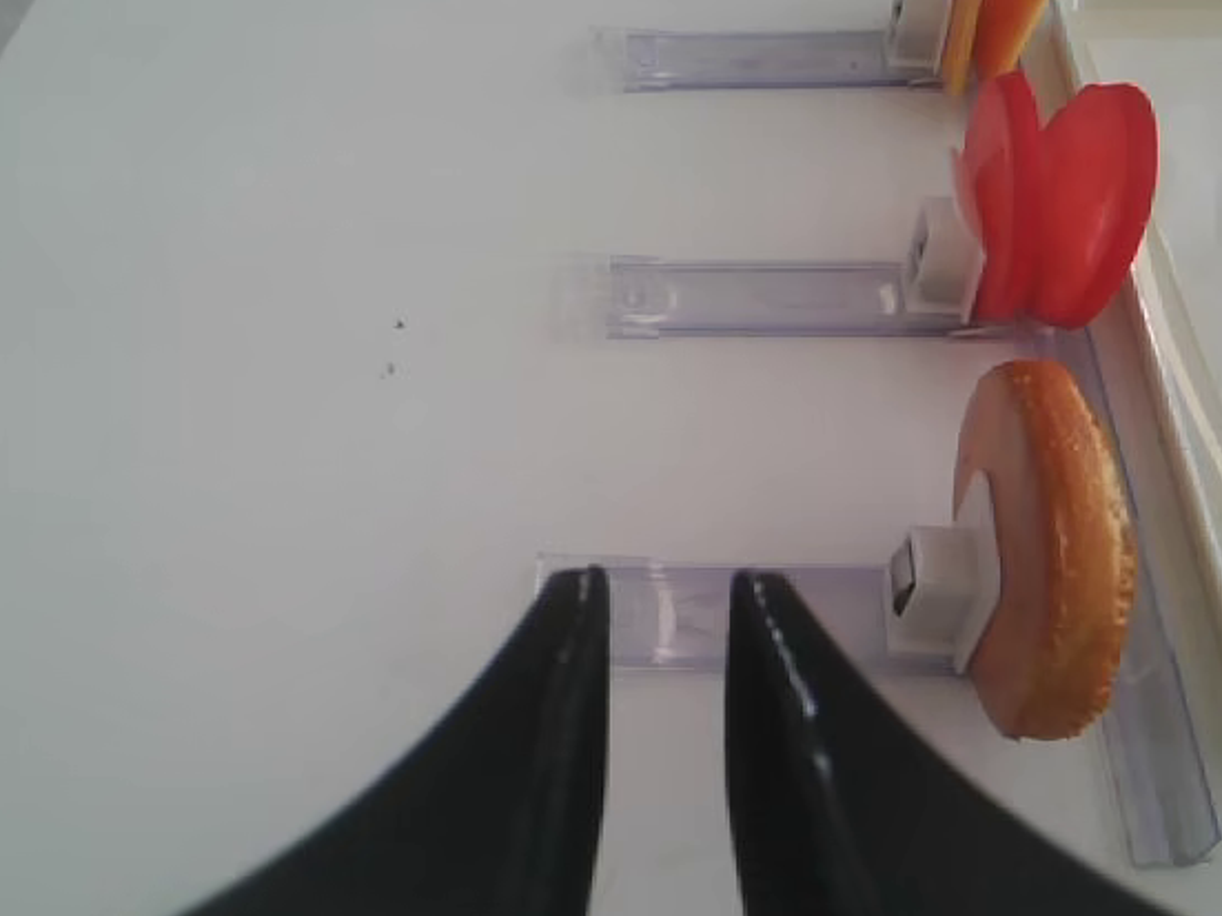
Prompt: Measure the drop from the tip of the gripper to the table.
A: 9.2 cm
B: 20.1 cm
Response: B

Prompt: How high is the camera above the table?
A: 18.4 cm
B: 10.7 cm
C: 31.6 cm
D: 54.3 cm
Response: C

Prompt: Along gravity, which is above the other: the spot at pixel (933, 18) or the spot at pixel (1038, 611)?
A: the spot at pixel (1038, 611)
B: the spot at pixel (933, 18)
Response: A

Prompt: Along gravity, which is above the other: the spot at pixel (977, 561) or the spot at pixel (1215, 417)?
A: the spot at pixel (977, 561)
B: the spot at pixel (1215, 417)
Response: A

